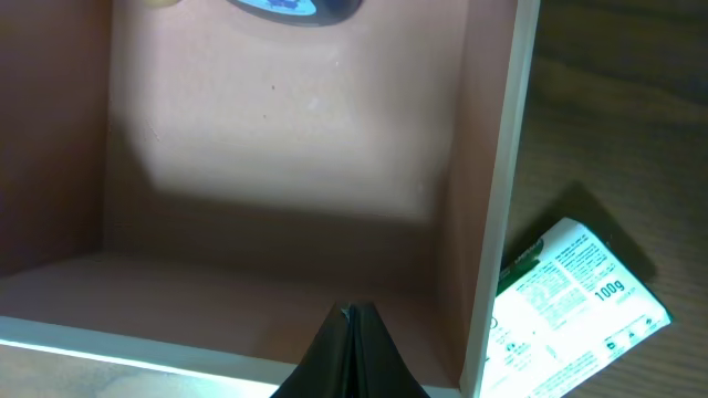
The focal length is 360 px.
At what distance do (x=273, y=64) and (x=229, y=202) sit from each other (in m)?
0.076

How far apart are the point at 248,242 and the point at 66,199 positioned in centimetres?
9.0

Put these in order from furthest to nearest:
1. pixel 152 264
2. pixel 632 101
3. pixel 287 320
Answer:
pixel 152 264 → pixel 632 101 → pixel 287 320

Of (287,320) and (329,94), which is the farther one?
(329,94)

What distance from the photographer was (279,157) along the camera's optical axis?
188 mm

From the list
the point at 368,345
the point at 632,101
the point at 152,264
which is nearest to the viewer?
the point at 368,345

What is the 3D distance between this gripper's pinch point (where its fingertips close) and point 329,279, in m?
0.095

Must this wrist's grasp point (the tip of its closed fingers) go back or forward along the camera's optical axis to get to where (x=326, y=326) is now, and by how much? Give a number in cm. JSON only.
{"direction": "back", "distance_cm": 1.9}

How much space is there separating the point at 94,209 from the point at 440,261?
0.185m

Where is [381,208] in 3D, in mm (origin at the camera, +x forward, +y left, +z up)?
(183, -15, -6)

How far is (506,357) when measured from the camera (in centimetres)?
15.7

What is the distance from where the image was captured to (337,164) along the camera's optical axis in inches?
7.24

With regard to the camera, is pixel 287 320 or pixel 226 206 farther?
pixel 226 206

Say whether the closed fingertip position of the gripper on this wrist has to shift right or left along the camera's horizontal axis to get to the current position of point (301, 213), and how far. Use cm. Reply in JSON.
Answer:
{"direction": "left", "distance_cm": 2.6}

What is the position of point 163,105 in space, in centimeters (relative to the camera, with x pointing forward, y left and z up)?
(19.3, 10.1, 5.0)

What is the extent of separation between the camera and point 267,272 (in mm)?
192

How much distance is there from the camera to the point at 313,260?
18.9cm

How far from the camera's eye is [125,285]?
0.161 m

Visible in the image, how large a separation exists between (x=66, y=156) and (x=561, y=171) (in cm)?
24.2

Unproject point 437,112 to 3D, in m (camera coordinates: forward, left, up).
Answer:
(0.175, -0.042, 0.042)

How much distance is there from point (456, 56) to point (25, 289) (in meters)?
0.213

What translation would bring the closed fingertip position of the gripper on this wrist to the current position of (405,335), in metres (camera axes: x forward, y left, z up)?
(0.044, -0.021, -0.019)

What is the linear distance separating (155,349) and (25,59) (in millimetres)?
135

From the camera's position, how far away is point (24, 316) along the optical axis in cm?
12.7

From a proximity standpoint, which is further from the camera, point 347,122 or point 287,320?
point 347,122

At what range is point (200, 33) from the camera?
0.616 ft

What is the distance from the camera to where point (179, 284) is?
0.169 meters
